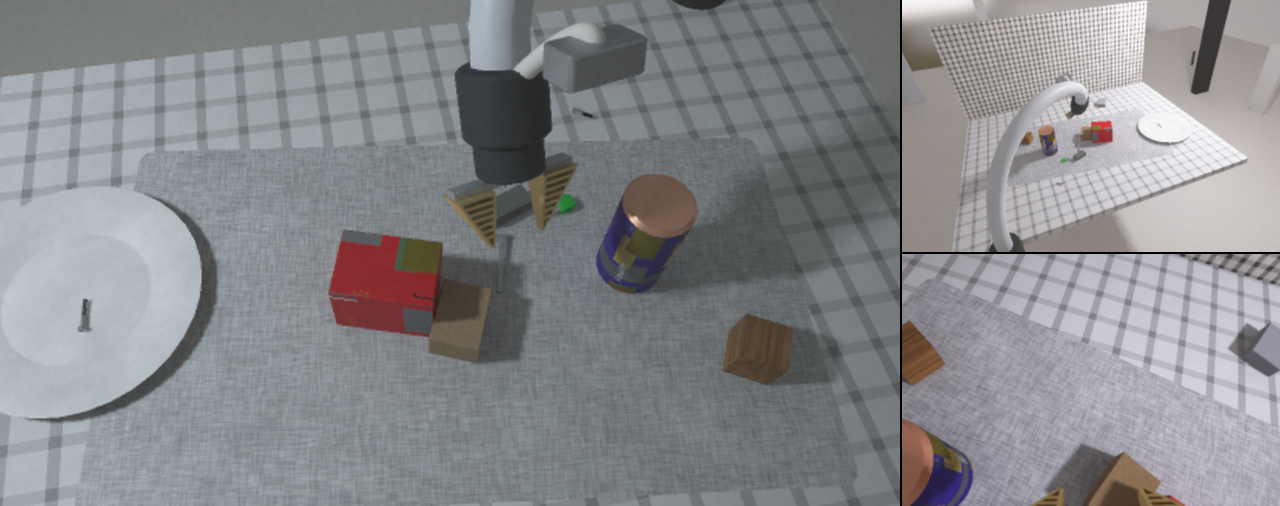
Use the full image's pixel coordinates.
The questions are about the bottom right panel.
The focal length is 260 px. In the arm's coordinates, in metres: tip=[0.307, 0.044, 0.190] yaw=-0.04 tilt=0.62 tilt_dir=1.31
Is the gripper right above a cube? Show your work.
Cube: pixel (909, 352)
Where the gripper would land if lowered vertically: (1073, 495)
Offset right in the image ≈ -0.178 m
Offset up in the image ≈ 0.142 m
Image right, in the arm's axes = (cos(yaw), sin(yaw)) = (cos(-0.04), sin(-0.04)) = (0.999, -0.040)
Image up, in the arm's axes = (-sin(yaw), cos(yaw)) = (0.040, 0.999)
Move = offset right × image right + offset up × image up = -0.178 × (0.999, -0.040) + 0.142 × (0.040, 0.999) = (-0.172, 0.149) m
Target = tip + move = (0.307, 0.044) + (-0.172, 0.149) = (0.135, 0.193) m
Length of the move = √((-0.172)² + 0.149²) = 0.228 m
Lined up (within 0.02 m)? 0.228 ≥ 0.02, so no
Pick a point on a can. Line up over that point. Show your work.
Can: pixel (906, 466)
Where the gripper would land if lowered vertically: (1073, 495)
Offset right in the image ≈ -0.119 m
Offset up in the image ≈ 0.018 m
Image right, in the arm's axes = (cos(yaw), sin(yaw)) = (cos(-0.04), sin(-0.04)) = (0.999, -0.040)
Image up, in the arm's axes = (-sin(yaw), cos(yaw)) = (0.040, 0.999)
Move = offset right × image right + offset up × image up = -0.119 × (0.999, -0.040) + 0.018 × (0.040, 0.999) = (-0.118, 0.023) m
Target = tip + move = (0.307, 0.044) + (-0.118, 0.023) = (0.189, 0.067) m
Length of the move = √((-0.118)² + 0.023²) = 0.120 m
Lined up already (within 0.02 m)? 0.120 ≥ 0.02, so no
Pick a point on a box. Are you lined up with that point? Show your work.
Box: pixel (1121, 484)
Where the gripper would land if lowered vertically: (1073, 495)
Offset right in the image ≈ 0.044 m
Offset up in the image ≈ 0.009 m
Image right, in the arm's axes = (cos(yaw), sin(yaw)) = (cos(-0.04), sin(-0.04)) = (0.999, -0.040)
Image up, in the arm's axes = (-sin(yaw), cos(yaw)) = (0.040, 0.999)
Move = offset right × image right + offset up × image up = 0.044 × (0.999, -0.040) + 0.009 × (0.040, 0.999) = (0.044, 0.007) m
Target = tip + move = (0.307, 0.044) + (0.044, 0.007) = (0.351, 0.051) m
Length of the move = √(0.044² + 0.007²) = 0.045 m
Lined up (within 0.02 m)? 0.045 ≥ 0.02, so no
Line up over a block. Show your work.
Block: pixel (1269, 349)
Where the gripper would land if lowered vertically: (1073, 495)
Offset right in the image ≈ 0.280 m
Offset up in the image ≈ 0.181 m
Image right, in the arm's axes = (cos(yaw), sin(yaw)) = (cos(-0.04), sin(-0.04)) = (0.999, -0.040)
Image up, in the arm's axes = (-sin(yaw), cos(yaw)) = (0.040, 0.999)
Move = offset right × image right + offset up × image up = 0.280 × (0.999, -0.040) + 0.181 × (0.040, 0.999) = (0.287, 0.170) m
Target = tip + move = (0.307, 0.044) + (0.287, 0.170) = (0.594, 0.214) m
Length of the move = √(0.287² + 0.170²) = 0.334 m
Lined up already (within 0.02 m)? 0.334 ≥ 0.02, so no
